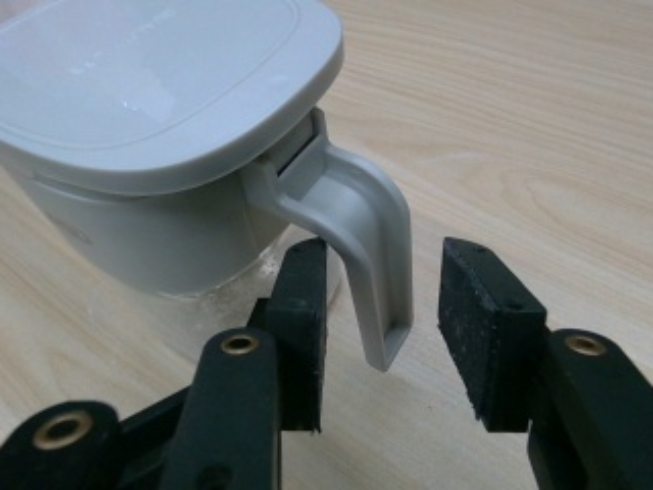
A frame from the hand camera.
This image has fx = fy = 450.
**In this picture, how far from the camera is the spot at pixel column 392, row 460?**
0.150 m

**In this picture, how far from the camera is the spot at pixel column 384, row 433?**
0.155 m

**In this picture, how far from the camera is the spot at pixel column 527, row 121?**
0.250 m

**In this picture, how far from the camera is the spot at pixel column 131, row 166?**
0.083 m

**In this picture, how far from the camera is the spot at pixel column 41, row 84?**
0.100 m

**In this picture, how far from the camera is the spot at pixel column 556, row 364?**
0.065 m

